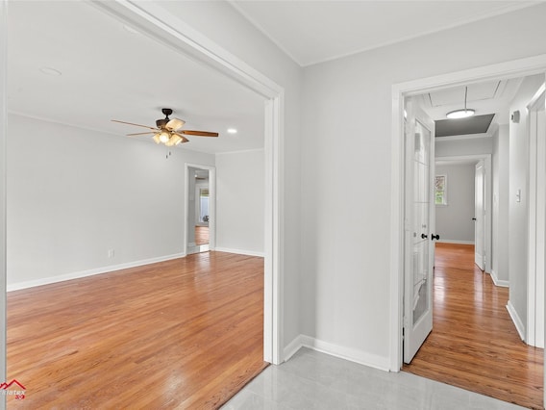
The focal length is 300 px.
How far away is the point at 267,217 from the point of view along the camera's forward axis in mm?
2420

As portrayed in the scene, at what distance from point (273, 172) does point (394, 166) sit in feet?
3.09

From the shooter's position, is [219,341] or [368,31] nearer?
[368,31]

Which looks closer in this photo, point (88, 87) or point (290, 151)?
point (290, 151)

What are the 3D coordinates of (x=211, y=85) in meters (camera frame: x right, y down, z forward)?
(-0.67, -1.32, 3.28)

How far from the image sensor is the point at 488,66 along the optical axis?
76.2 inches

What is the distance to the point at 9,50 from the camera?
100 inches

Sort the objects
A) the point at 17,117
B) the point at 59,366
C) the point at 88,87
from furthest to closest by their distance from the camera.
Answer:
the point at 17,117 → the point at 88,87 → the point at 59,366

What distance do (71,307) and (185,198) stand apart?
3.51m

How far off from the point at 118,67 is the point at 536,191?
13.3 ft

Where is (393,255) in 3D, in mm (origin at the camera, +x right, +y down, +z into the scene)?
(926, 386, 2224)

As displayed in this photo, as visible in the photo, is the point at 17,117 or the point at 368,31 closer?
the point at 368,31

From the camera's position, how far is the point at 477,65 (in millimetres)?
1987

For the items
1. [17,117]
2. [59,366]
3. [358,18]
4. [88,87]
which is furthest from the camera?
[17,117]

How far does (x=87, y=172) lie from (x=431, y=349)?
18.5 feet

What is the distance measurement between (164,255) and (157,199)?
1241 mm

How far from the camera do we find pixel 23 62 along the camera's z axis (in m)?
2.78

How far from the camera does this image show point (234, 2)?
192 cm

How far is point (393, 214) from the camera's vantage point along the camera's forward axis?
2.23 meters

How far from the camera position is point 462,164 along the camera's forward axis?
29.6 ft

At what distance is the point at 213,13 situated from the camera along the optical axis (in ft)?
5.96

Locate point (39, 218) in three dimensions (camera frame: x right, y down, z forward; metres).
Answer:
(-3.59, 0.22, 4.71)

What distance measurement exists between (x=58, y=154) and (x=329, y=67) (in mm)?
4595
